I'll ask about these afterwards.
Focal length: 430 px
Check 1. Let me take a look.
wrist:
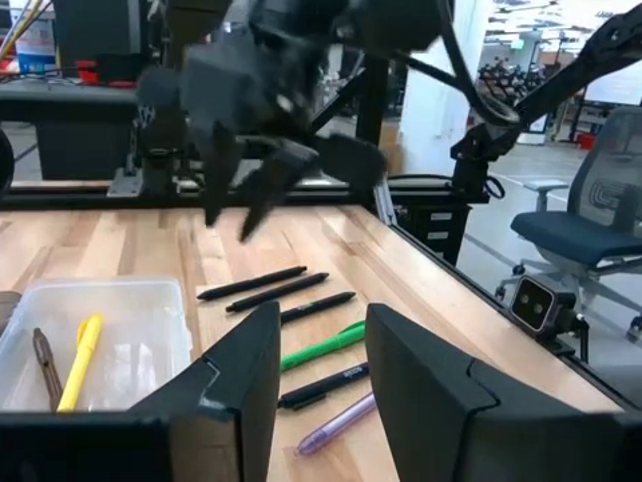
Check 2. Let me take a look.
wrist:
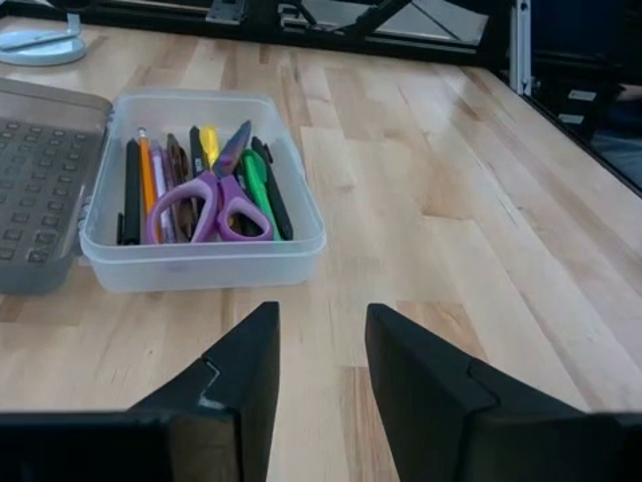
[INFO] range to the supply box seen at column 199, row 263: 22.7 cm
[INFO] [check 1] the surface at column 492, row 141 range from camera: 82.6 cm
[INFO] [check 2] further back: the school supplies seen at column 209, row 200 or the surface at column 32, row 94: the surface at column 32, row 94
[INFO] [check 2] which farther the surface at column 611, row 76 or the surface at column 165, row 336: the surface at column 611, row 76
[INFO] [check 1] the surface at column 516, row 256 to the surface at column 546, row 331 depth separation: 239.2 cm
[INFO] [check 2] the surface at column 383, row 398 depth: 9.3 cm
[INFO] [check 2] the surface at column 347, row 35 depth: 66.5 cm
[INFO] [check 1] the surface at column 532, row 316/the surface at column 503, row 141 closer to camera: the surface at column 532, row 316
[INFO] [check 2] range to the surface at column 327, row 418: 20.9 cm
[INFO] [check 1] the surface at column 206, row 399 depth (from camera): 6.0 cm
